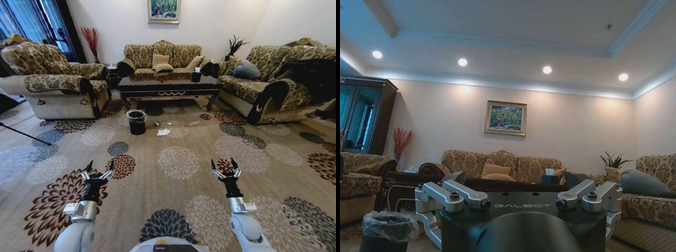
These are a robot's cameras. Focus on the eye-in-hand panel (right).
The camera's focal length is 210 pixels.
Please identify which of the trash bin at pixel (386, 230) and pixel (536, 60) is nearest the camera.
the trash bin at pixel (386, 230)

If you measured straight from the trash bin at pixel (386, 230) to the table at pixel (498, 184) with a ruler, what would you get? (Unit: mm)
805 mm

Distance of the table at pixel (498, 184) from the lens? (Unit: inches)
63.0 in

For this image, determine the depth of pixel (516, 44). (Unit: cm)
325.7 cm

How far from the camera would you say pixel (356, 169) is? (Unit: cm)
215.5 cm

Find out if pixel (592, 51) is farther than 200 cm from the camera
yes

